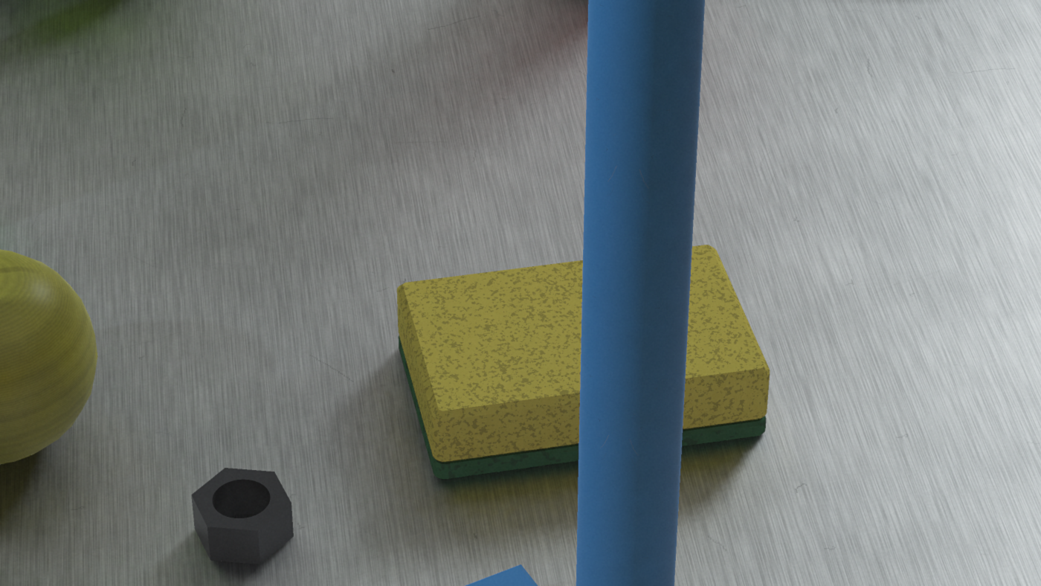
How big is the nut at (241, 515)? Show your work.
Actual span ≈ 2.8 cm
Edge pixels: (193, 519), (291, 512)
Span in pixels = √((291 - 193)² + (519 - 512)²) = 98 px
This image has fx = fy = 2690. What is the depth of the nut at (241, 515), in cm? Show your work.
Distance from the camera = focal length × actual span / span in pixels = 2690 × 2.8 / 98 = 76.9 cm
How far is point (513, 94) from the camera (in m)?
0.974
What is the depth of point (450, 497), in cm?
80.3
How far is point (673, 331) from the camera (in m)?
0.604
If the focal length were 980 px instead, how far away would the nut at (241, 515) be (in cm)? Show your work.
Distance from the camera = focal length × actual span / span in pixels = 980 × 2.8 / 98 = 28.0 cm
